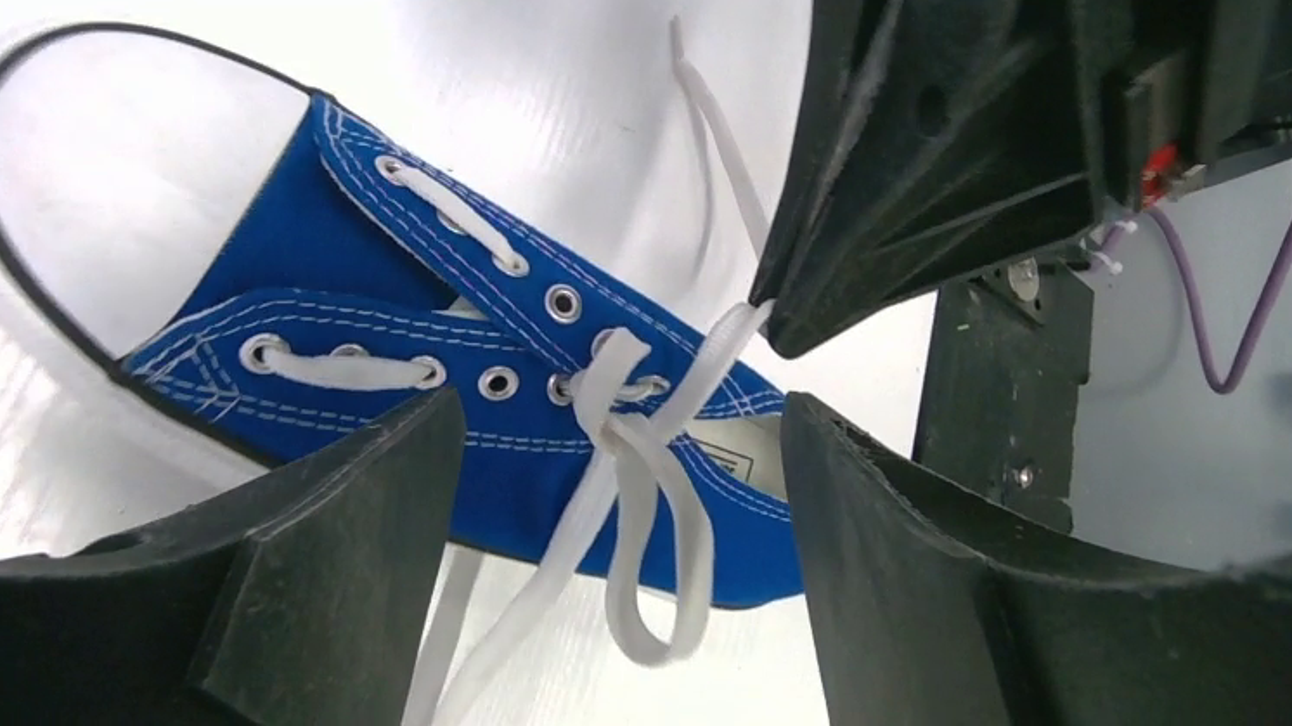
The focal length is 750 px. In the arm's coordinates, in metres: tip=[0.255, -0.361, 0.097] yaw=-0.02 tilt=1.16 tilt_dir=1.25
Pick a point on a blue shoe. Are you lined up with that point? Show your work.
Blue shoe: pixel (385, 291)
Spot straight below the gripper: (528, 411)
Gap right in the image ~ -0.037 m
Gap up in the image ~ 0.025 m
Image right, in the arm's axes = (cos(yaw), sin(yaw)) = (cos(-0.02), sin(-0.02)) = (1.000, -0.020)
Image up, in the arm's axes = (-sin(yaw), cos(yaw)) = (0.020, 1.000)
Move = gap right * image right + gap up * image up = -0.037 * (1.000, -0.020) + 0.025 * (0.020, 1.000) = (-0.036, 0.026) m
Goal = tip + move = (0.255, -0.361) + (-0.036, 0.026) = (0.219, -0.335) m
Distance to move = sqrt((-0.036)**2 + 0.026**2) = 0.044 m
Lined up (within 0.02 m)? 0.044 >= 0.02, so no
